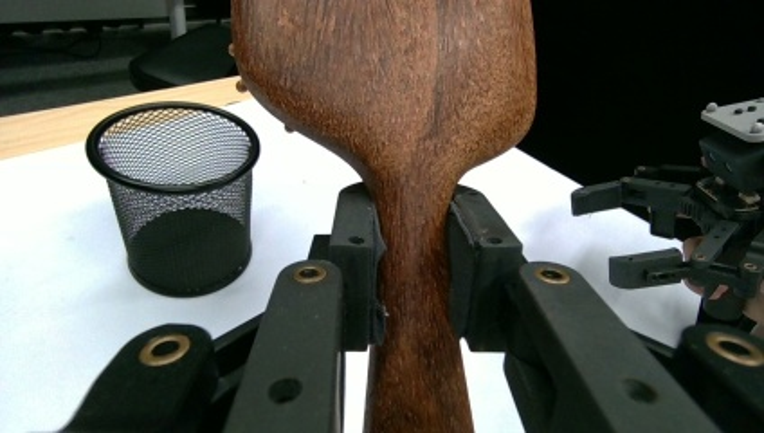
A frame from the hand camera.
**Which side of the image has the cup in it, left or right?
[A] right
[B] left**
B

**To slide the cup horizontally in the image until it touches the wooden handle, which way does the cup move, right or left?
[A] right
[B] left**
A

**Which wording, farther from or closer to, turns 'the cup is ___ the lens than the wooden handle' into a correct statement?
[A] farther from
[B] closer to**
A

**Imagine walking toward the camera from a point far beyond both objects along its line of sight. Which would you reach second, the cup or the wooden handle?
[A] the wooden handle
[B] the cup**
A

